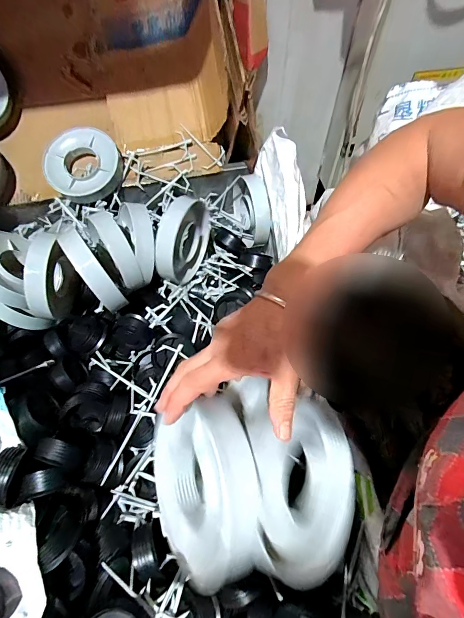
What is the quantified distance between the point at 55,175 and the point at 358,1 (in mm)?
645

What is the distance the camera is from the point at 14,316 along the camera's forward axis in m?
0.610

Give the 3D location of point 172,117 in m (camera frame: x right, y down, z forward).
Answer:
(-0.135, -0.434, 0.763)

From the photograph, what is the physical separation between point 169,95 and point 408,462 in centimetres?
81.9

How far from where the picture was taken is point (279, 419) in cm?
27.8

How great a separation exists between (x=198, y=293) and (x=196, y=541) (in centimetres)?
46.7

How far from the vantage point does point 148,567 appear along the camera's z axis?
1.462ft

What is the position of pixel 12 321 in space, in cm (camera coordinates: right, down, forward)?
(-39.6, 2.2, 60.9)

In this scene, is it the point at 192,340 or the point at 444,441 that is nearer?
the point at 444,441

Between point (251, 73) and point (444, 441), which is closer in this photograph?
point (444, 441)

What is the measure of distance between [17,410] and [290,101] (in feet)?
2.447

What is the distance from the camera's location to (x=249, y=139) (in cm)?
72.4

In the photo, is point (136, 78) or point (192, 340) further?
point (136, 78)

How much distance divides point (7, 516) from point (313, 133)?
2.879ft

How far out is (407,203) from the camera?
0.975 ft

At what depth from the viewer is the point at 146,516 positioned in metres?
0.535

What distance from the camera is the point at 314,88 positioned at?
67.4 centimetres

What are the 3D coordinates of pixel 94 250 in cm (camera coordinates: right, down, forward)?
(-29.1, -12.3, 71.6)

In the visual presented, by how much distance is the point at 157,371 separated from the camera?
60.6 cm

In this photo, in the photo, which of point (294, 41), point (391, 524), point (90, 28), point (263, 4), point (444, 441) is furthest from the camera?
point (90, 28)

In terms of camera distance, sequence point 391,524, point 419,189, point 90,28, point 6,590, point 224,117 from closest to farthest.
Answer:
point 419,189 < point 391,524 < point 6,590 < point 224,117 < point 90,28

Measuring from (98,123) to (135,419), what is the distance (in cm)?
65.9

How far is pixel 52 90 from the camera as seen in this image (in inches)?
29.77
